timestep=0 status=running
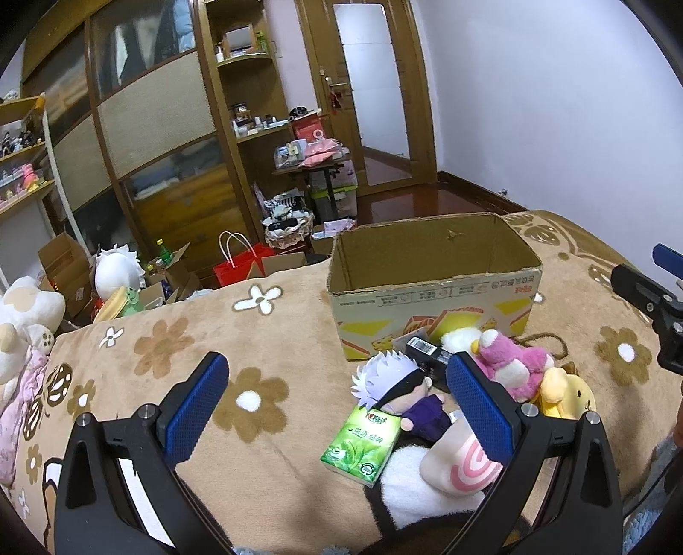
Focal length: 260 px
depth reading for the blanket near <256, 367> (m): 0.325
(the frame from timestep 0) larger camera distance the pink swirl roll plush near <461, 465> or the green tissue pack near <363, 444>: green tissue pack
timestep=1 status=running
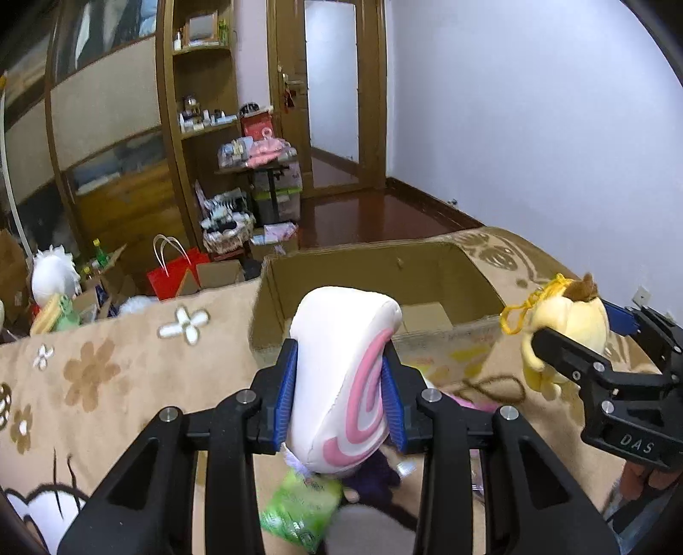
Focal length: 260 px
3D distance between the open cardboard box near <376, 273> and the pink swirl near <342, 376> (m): 0.248
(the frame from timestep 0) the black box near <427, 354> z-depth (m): 0.244
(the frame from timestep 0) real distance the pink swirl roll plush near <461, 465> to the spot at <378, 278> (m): 0.289
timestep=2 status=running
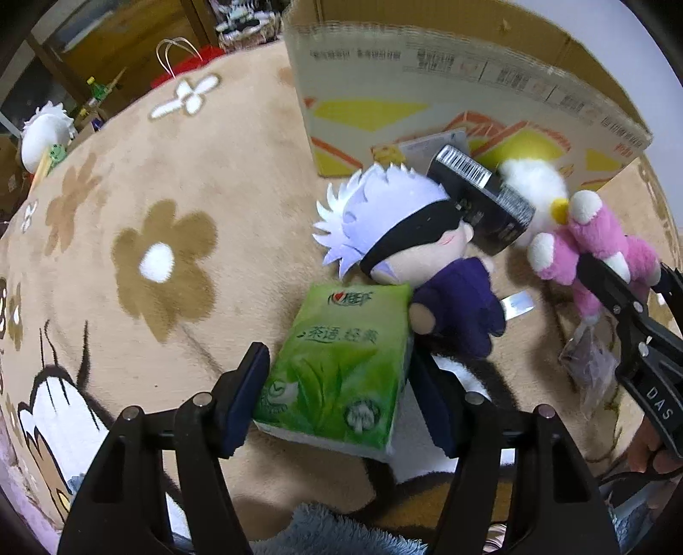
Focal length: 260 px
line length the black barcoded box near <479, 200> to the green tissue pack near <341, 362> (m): 0.102
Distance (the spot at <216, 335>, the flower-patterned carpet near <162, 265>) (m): 0.069
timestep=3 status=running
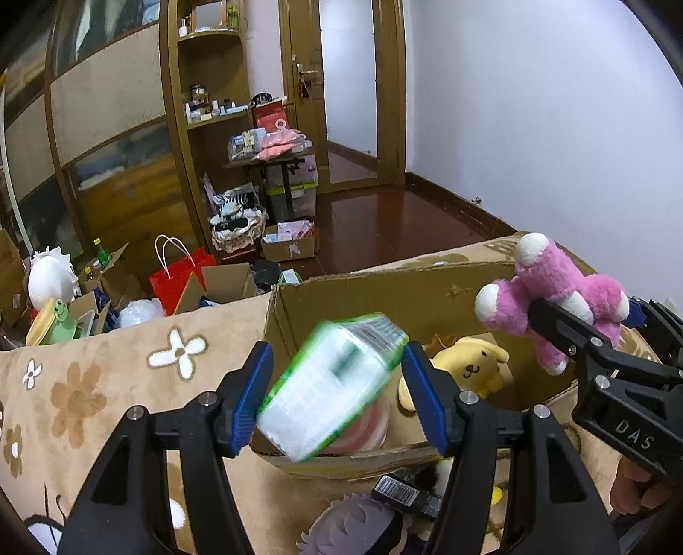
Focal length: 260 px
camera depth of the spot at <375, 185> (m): 1.943
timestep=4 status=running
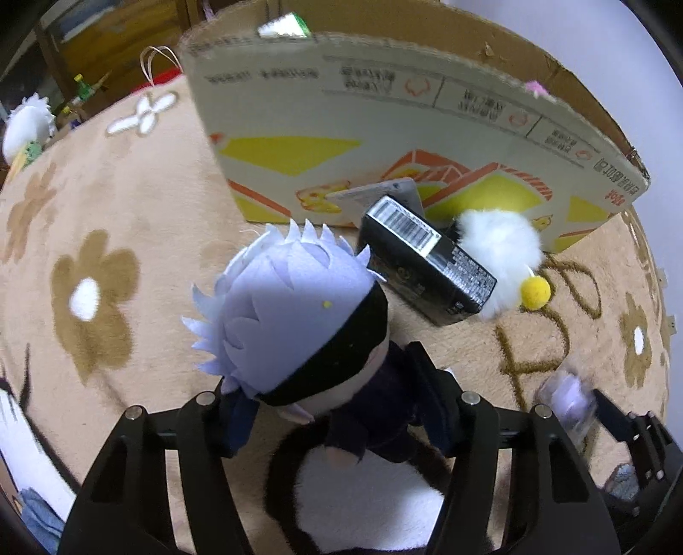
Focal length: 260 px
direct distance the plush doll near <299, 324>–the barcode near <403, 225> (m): 0.057
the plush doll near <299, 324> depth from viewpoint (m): 0.072
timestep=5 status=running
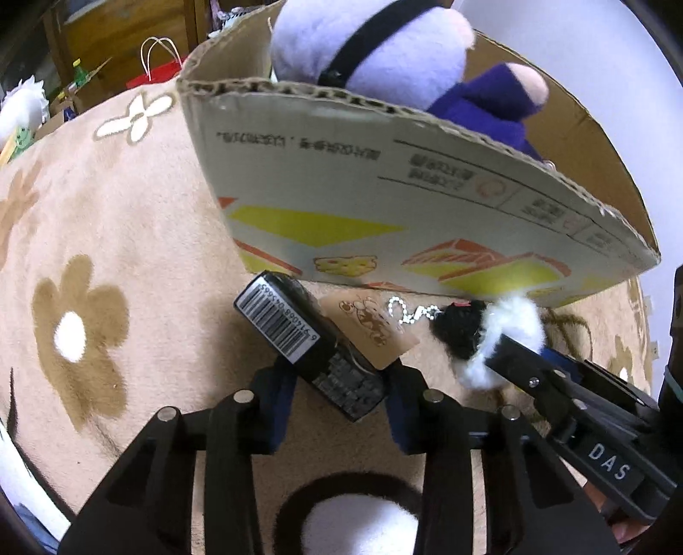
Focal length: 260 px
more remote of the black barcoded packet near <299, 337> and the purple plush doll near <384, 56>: black barcoded packet
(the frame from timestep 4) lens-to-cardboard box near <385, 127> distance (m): 0.077
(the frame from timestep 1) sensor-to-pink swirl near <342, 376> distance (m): 0.084
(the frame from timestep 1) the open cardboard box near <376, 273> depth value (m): 0.325
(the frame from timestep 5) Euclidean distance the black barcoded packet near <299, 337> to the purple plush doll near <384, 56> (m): 0.108
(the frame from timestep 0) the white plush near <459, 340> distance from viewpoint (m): 0.244
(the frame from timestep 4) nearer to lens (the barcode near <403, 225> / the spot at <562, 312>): barcode near <403, 225>
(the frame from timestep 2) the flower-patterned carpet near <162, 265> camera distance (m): 0.159
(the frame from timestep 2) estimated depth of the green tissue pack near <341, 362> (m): 0.091
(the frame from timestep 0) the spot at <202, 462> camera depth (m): 0.214
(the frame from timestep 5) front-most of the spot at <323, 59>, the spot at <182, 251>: spot at <323, 59>
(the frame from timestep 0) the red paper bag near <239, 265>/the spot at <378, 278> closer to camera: spot at <378, 278>
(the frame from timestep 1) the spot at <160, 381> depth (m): 0.273
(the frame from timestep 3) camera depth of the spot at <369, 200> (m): 1.763
